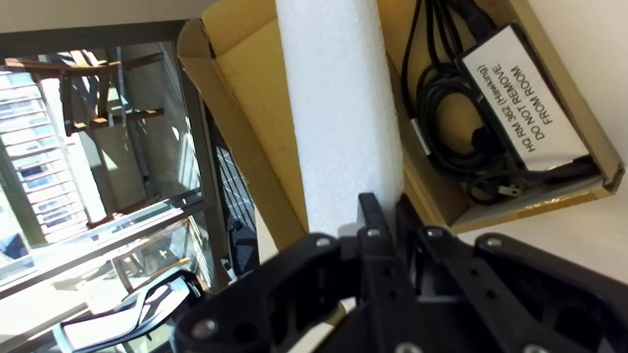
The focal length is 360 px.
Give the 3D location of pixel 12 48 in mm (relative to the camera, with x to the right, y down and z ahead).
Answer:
(-1189, -504, 1403)

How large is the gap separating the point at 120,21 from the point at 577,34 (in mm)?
1632

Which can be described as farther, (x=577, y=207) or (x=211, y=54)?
(x=211, y=54)

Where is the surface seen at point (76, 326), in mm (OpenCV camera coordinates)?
(-1488, 919, 2222)

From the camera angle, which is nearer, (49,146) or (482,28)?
(482,28)

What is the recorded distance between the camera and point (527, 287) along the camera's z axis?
4.32 inches

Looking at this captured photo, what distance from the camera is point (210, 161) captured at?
2.833 m

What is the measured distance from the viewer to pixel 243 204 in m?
2.638

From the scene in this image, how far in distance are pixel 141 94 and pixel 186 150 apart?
26.87 inches

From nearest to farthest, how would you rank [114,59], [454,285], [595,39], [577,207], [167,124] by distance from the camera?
[454,285] < [595,39] < [577,207] < [114,59] < [167,124]

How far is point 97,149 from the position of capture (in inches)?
123.08

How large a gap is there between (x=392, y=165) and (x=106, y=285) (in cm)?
409.6

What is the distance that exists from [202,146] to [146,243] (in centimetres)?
158.2

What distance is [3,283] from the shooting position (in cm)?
272.6

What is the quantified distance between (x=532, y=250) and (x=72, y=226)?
3.793m

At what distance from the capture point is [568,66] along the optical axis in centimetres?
25.1

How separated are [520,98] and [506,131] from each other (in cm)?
2.5

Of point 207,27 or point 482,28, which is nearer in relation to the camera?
point 482,28

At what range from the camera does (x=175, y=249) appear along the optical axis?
384.3 centimetres

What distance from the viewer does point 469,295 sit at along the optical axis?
0.089 meters

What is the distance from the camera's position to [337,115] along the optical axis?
0.588 feet

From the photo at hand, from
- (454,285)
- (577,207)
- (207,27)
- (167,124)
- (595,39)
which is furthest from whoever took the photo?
(167,124)

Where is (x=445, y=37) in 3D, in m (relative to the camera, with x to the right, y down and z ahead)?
(0.104, -0.114, 0.292)
